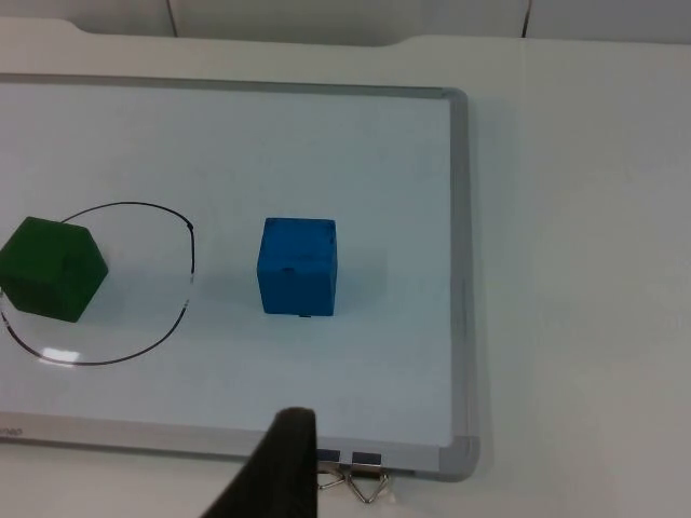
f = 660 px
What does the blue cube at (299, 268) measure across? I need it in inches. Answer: 2.1 in or so.
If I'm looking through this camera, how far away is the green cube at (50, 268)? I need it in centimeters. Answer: Its depth is about 43.8 cm.
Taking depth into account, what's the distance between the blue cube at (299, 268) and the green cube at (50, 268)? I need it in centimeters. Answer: Looks like 16.5 cm.
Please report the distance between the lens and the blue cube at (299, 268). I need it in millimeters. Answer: Estimated at 427 mm.
